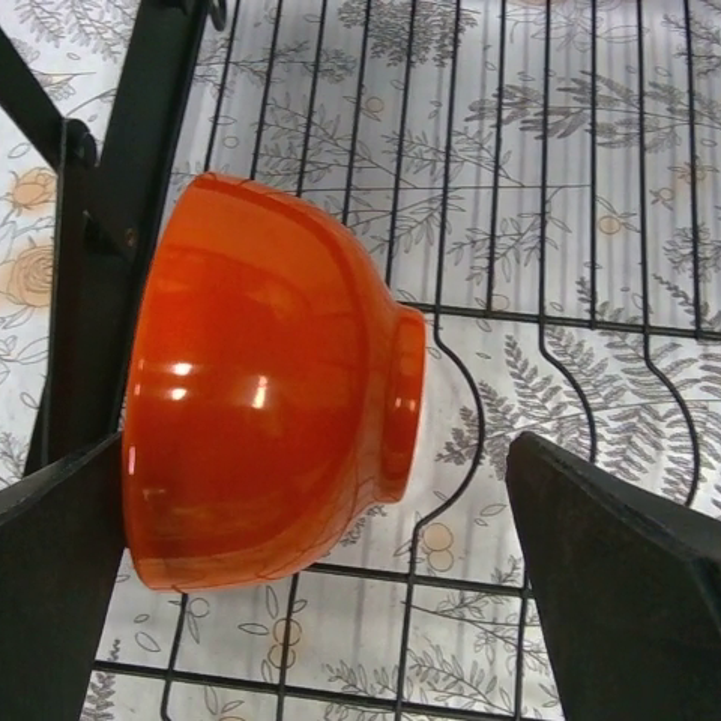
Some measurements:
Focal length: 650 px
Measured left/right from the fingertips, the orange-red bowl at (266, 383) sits 10mm left.
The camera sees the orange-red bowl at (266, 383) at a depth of 126mm.
